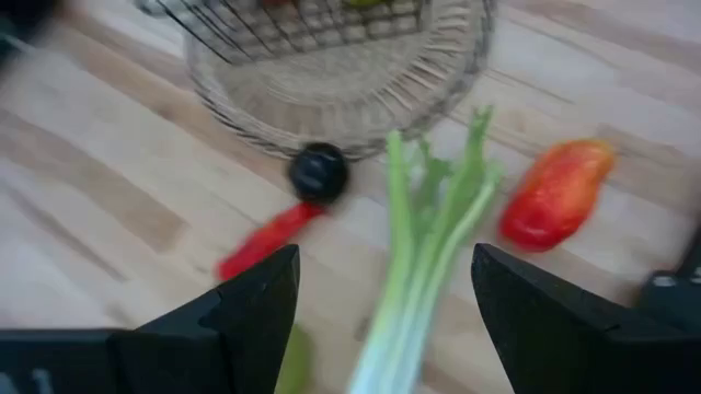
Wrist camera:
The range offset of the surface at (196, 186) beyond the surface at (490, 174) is 3.4 in.
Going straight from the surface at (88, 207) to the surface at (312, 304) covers 12.5 in.
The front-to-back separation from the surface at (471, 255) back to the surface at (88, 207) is 3.9 in.
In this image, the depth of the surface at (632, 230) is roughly 12.7 in.
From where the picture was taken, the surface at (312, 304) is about 14.3 in away.
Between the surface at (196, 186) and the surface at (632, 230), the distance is 17.8 in.
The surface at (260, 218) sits 15.6 in from the camera.
